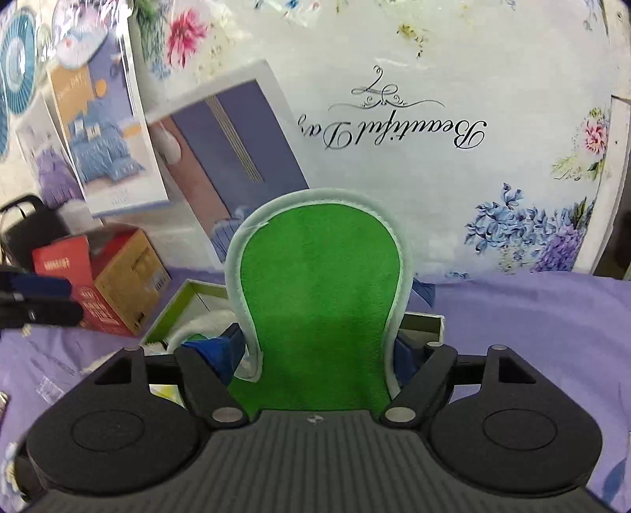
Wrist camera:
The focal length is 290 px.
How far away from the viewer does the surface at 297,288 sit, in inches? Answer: About 5.0 inches.
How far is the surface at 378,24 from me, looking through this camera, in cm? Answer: Close to 16.9 centimeters.
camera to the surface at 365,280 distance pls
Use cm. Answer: Looks like 12.2 centimeters.
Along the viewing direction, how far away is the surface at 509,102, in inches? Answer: It's 7.1 inches away.
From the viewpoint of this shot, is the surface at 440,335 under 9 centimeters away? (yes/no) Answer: No
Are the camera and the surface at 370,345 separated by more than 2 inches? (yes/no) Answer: Yes
